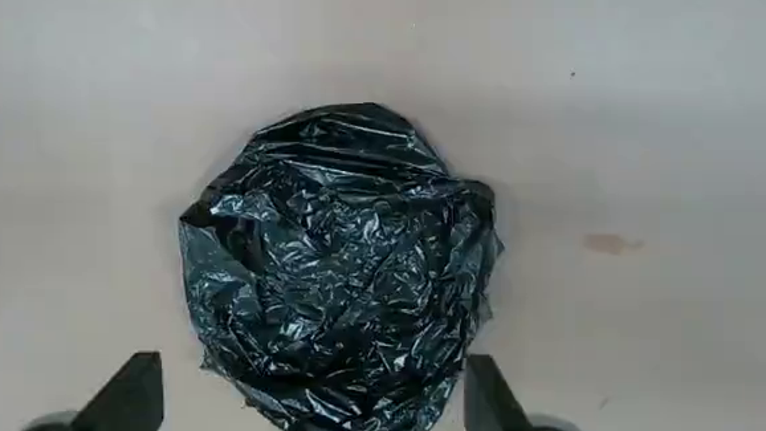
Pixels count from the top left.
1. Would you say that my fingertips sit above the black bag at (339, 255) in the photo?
no
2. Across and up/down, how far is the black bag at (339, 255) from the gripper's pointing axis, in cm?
0.3 left / 6.4 down
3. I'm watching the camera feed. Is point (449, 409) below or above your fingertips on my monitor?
below
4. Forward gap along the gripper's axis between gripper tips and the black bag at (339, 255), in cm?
39.5
